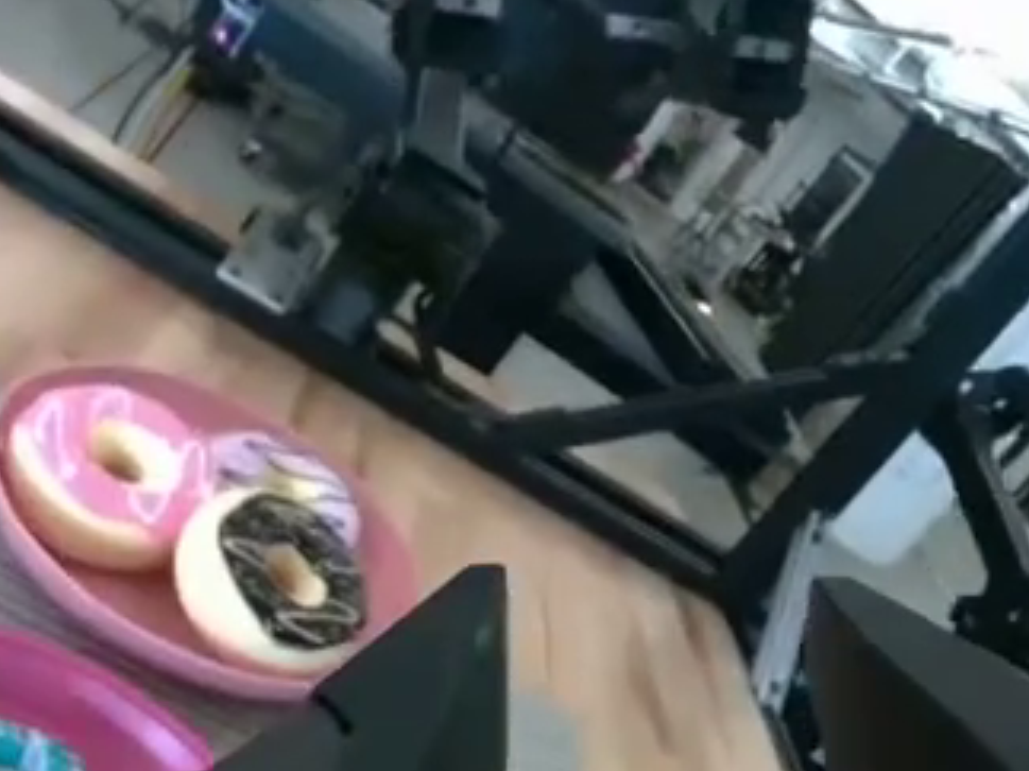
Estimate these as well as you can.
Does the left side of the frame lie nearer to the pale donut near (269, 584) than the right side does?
yes
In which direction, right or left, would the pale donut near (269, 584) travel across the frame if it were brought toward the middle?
right
